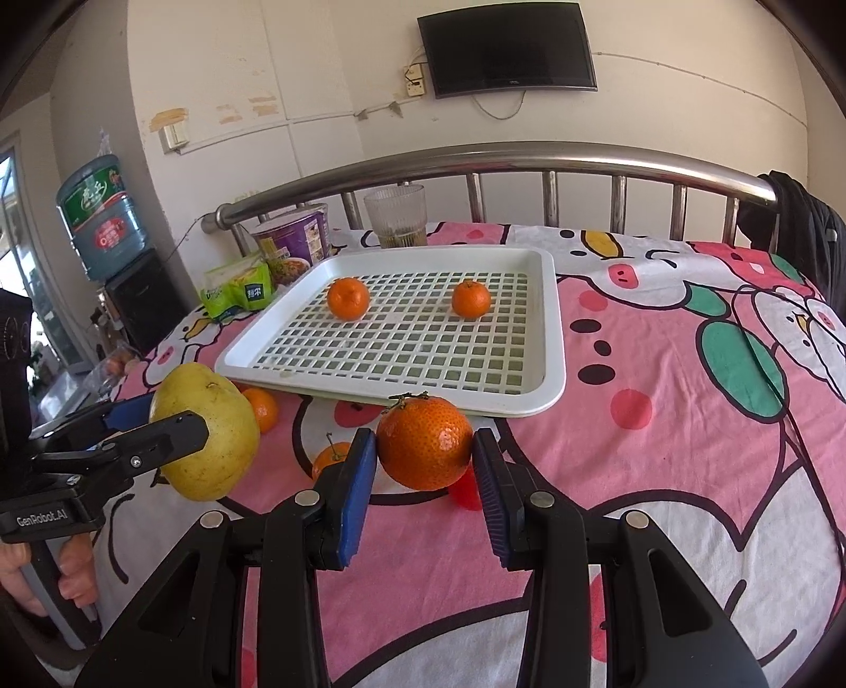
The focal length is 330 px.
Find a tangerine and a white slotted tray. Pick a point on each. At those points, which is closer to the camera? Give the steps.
Tangerine: pixel (471, 297), depth ≈ 28.8 cm
White slotted tray: pixel (497, 364), depth ≈ 25.0 cm
Depths: 25.0 < 28.8
Closer: white slotted tray
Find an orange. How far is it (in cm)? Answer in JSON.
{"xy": [424, 438], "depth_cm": 11.0}
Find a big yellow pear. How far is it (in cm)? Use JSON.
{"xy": [207, 474], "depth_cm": 12.8}
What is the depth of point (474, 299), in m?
0.287
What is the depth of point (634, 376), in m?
0.223
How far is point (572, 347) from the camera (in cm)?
26.6
